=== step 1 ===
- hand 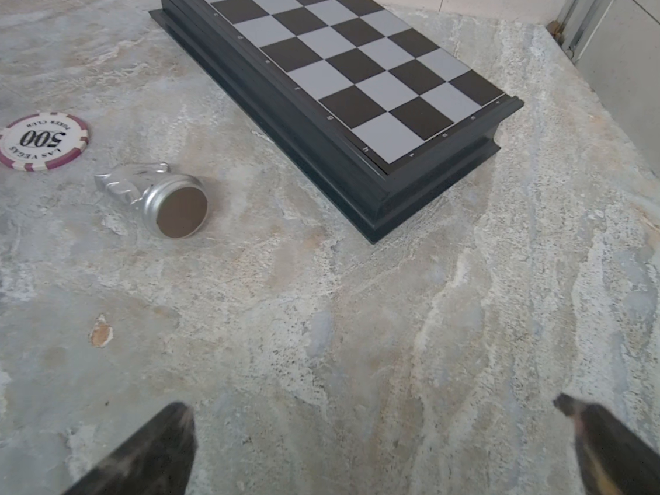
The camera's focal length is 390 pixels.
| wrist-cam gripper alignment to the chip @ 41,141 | Left by 175 millimetres and up by 21 millimetres |
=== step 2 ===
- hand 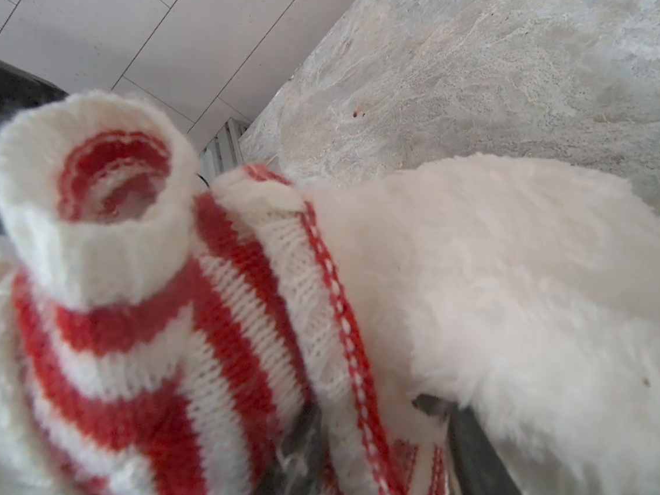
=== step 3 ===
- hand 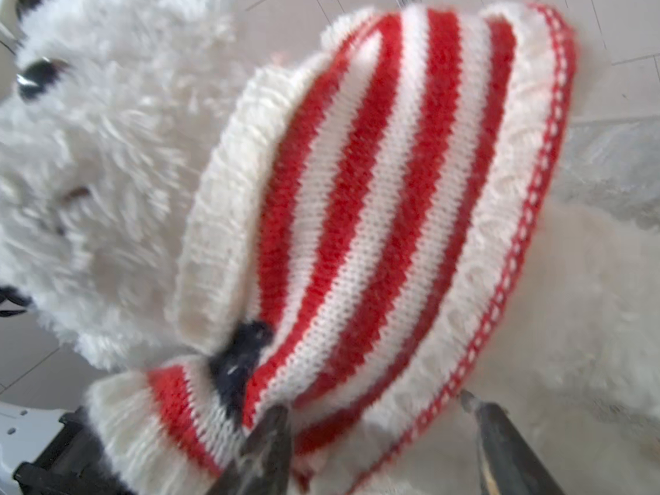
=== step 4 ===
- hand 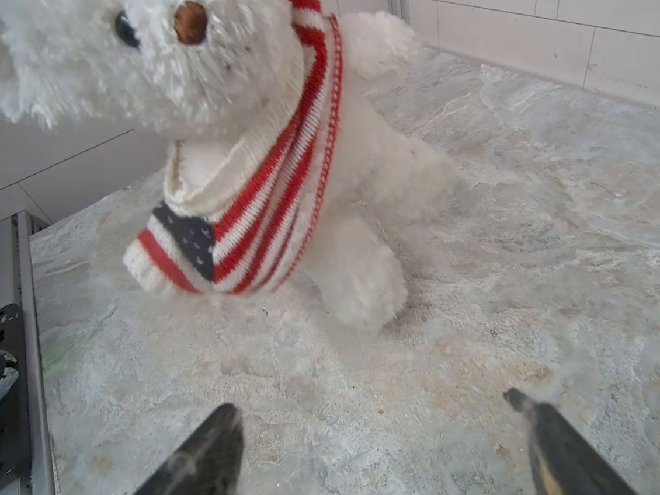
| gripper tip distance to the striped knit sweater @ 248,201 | 132 millimetres |
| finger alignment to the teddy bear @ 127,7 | Left by 94 millimetres and up by 82 millimetres |
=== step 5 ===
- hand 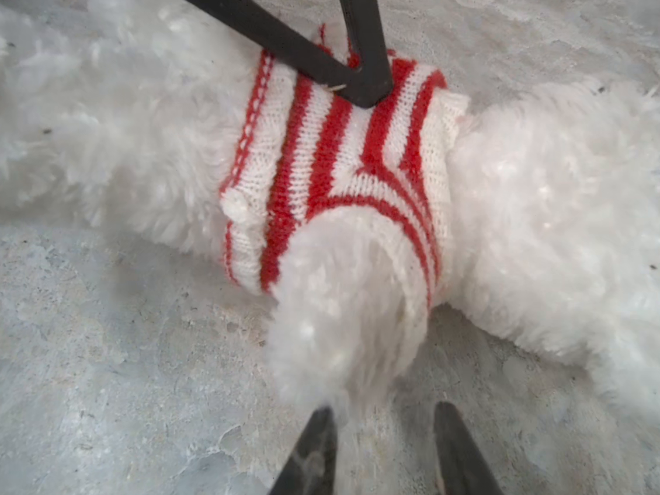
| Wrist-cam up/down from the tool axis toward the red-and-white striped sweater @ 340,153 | Up |
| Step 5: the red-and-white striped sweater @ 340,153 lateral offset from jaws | Left by 11 millimetres |
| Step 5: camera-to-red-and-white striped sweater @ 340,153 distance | 140 millimetres |
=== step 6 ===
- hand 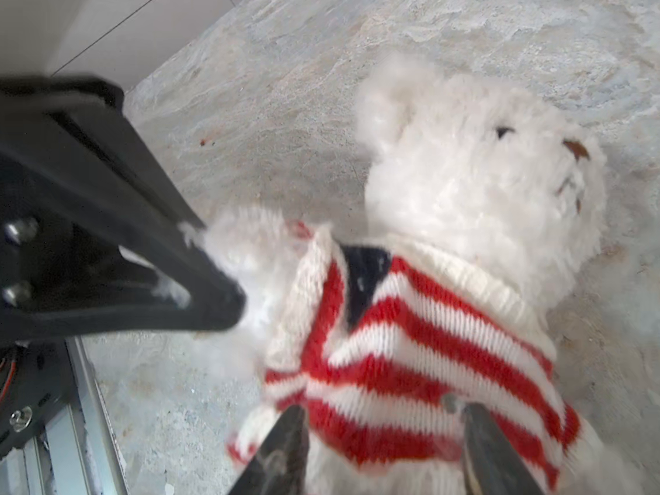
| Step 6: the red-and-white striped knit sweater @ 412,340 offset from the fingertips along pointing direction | 27 millimetres |
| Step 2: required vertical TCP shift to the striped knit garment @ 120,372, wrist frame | Up by 36 millimetres |
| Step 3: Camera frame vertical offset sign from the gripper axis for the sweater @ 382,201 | Up |
